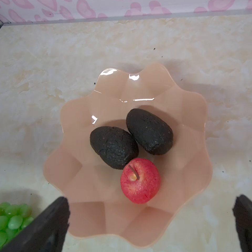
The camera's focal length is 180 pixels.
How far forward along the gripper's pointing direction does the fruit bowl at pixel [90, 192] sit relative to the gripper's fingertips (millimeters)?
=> 121 mm.
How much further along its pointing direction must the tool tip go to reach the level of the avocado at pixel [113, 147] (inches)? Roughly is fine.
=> 6 in.
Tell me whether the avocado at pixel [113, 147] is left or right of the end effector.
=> Left.
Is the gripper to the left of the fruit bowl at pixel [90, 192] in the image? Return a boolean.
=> False
